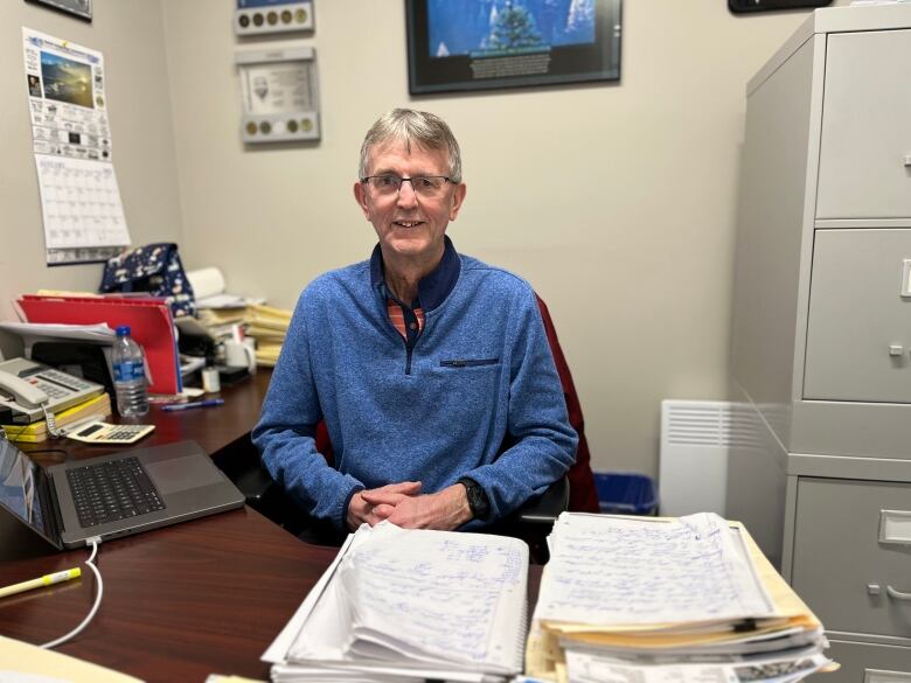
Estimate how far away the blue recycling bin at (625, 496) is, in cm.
220.5
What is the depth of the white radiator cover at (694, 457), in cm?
210.2
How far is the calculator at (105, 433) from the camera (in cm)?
146.3
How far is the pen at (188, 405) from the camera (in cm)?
173.6
